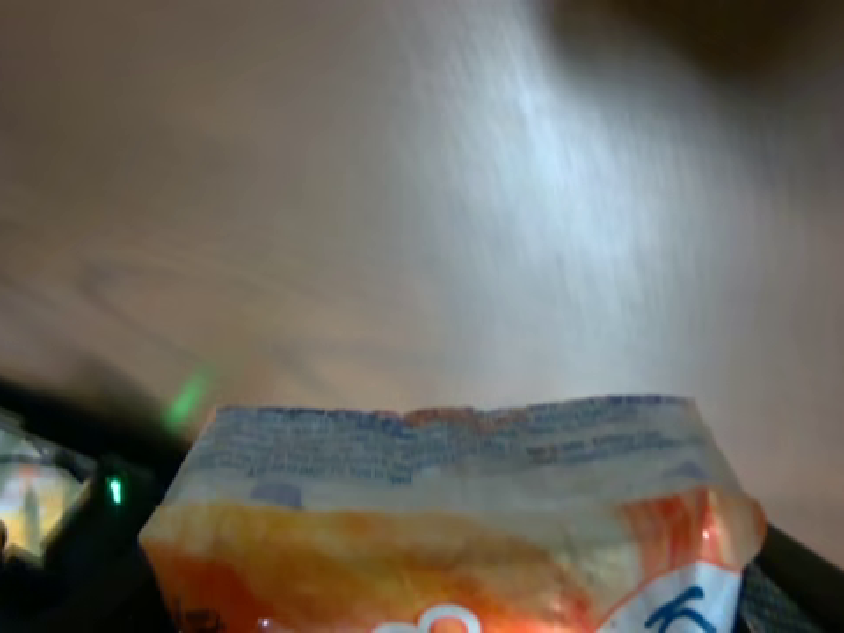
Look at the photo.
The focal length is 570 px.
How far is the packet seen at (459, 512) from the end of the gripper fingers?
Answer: Distance from the claw tips to the packet seen at (459, 512) is estimated at 37 mm.
